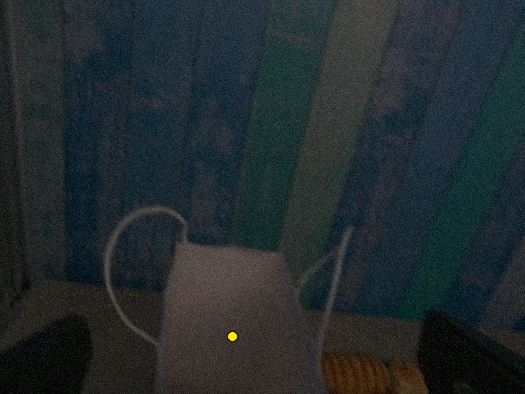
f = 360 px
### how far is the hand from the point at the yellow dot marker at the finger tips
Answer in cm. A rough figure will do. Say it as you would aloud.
Thirty-five centimetres.

